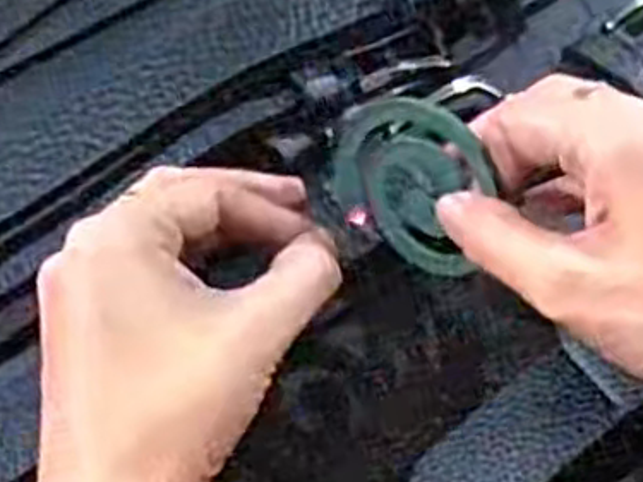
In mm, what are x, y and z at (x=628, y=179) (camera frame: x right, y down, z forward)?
(80, -16, 290)

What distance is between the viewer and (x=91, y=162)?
15.75 inches

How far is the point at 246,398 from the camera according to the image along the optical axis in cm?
31.4

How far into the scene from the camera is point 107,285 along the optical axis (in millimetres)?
317

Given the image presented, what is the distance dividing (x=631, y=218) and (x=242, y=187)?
13.1cm

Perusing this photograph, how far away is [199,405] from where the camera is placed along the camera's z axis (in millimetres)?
302

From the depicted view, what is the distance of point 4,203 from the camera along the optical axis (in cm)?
40.2

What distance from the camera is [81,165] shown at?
0.401 metres

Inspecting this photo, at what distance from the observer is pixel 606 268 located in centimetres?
28.8

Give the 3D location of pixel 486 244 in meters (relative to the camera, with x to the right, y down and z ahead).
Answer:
(0.047, 0.001, 0.319)

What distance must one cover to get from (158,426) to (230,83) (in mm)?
158

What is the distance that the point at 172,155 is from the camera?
0.402m

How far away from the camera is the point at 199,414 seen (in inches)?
11.88

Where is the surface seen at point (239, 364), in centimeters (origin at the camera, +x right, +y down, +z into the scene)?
(-2.2, 3.3, 31.3)
